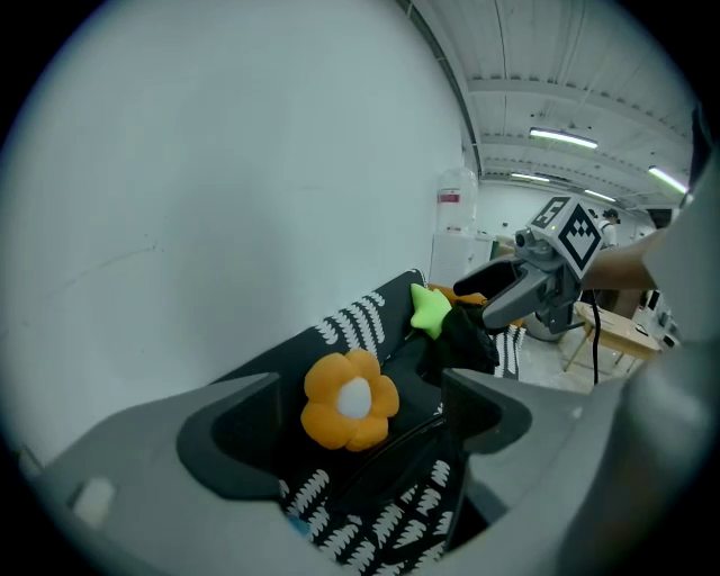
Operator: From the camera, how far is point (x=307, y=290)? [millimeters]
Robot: 438 millimeters, roughly.
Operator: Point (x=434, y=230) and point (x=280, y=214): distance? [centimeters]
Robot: Roughly 119.1 centimeters.
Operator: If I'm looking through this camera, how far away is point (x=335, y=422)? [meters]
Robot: 0.347 meters from the camera.
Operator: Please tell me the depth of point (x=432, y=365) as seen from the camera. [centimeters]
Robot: It's about 58.2 centimeters away.
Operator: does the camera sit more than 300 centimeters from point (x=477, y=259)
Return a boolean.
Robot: False
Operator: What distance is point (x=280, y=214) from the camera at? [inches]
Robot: It's about 13.0 inches away.
